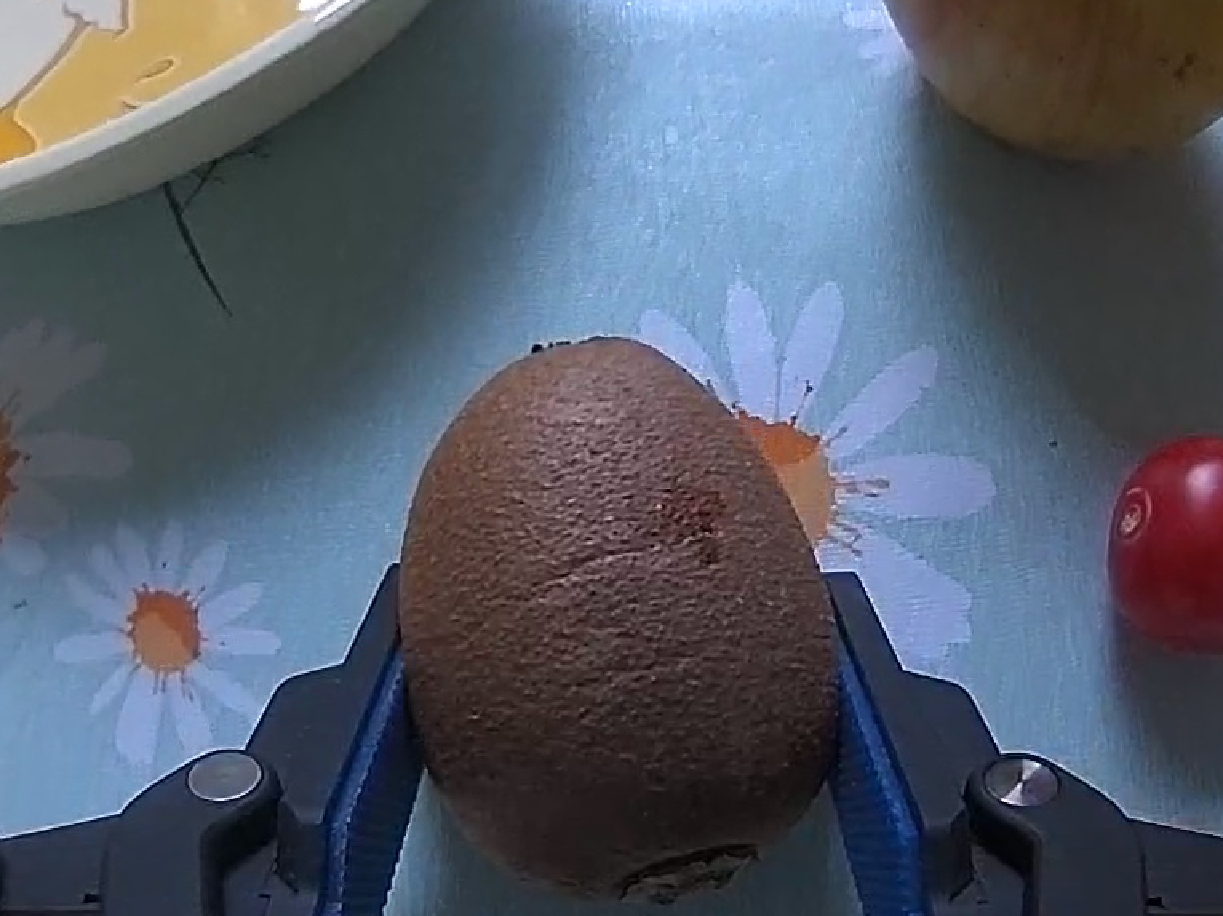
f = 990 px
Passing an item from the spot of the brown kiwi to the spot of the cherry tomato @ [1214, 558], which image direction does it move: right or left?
Right

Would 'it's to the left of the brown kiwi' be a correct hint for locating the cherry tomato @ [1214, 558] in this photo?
No

